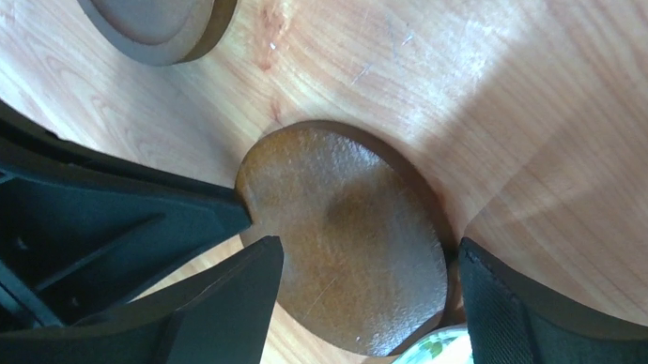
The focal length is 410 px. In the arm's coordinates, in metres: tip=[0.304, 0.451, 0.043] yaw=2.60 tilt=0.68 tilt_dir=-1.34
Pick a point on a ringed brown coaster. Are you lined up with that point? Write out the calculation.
Ringed brown coaster: pixel (337, 195)
Spot straight below the gripper: (377, 234)
Offset right in the picture ≈ -0.018 m
Offset up in the picture ≈ 0.011 m
Picture right, in the arm's axes = (cos(yaw), sin(yaw)) = (cos(2.60), sin(2.60)) = (-0.857, 0.516)
Picture up, in the arm's axes = (-sin(yaw), cos(yaw)) = (-0.516, -0.857)
Move = offset right · picture right + offset up · picture up = -0.018 · (-0.857, 0.516) + 0.011 · (-0.516, -0.857) = (0.010, -0.019) m
Goal = tip + move = (0.304, 0.451) + (0.010, -0.019) = (0.314, 0.432) m
Length of the move = √(0.010² + (-0.019)²) = 0.021 m
Lined up (within 0.02 m)? 0.021 ≥ 0.02, so no
